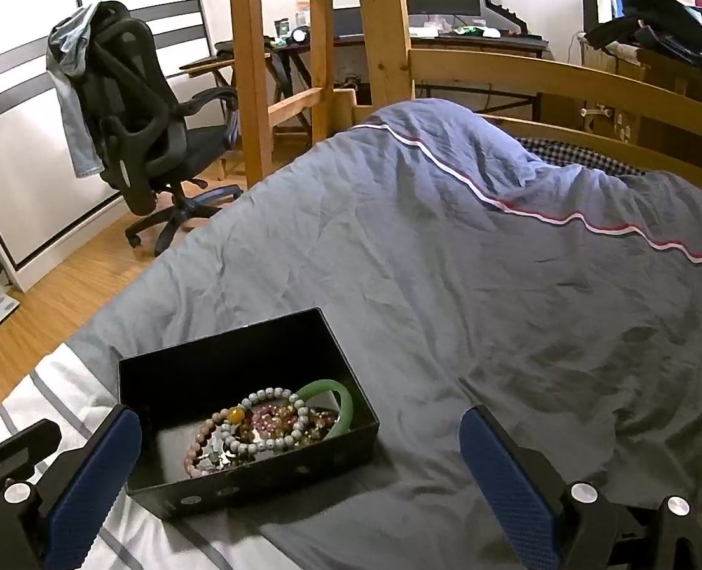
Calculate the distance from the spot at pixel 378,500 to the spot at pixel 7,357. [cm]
164.8
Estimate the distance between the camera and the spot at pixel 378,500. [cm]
25.4
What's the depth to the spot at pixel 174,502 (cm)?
21.8
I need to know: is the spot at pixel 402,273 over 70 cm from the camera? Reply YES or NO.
NO
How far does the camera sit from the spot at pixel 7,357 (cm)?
111.9
